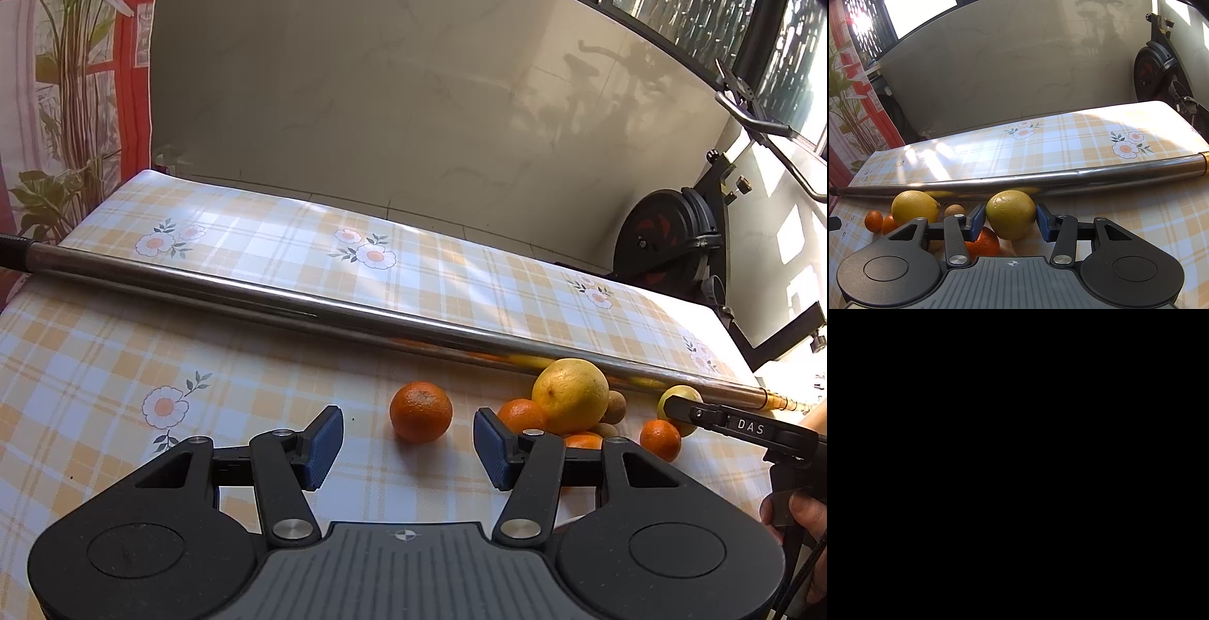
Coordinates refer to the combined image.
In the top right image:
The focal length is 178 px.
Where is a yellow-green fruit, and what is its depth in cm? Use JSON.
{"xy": [1010, 214], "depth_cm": 12.4}
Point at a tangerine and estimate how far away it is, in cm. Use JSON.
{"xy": [983, 243], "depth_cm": 13.7}
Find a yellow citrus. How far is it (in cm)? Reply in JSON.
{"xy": [914, 207], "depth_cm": 17.9}
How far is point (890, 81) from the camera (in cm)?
124.3
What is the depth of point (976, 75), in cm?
118.4
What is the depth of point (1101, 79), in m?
1.042
